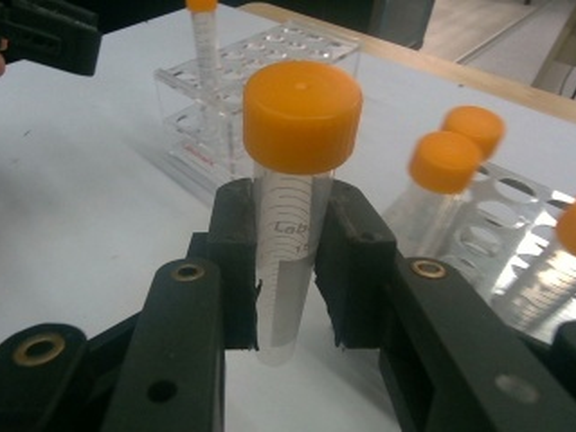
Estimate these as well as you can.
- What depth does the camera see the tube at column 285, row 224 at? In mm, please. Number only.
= 82
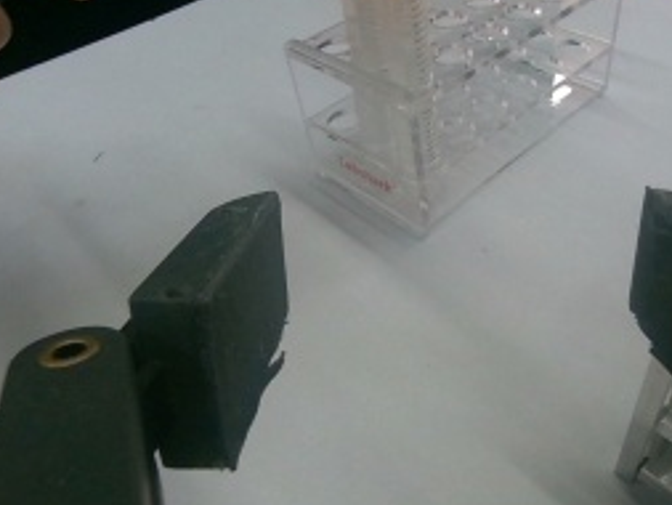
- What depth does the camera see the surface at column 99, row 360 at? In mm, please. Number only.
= 73
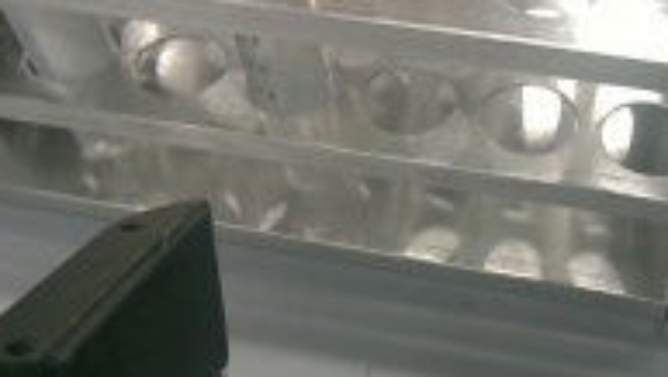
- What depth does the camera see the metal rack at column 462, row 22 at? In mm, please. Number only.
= 112
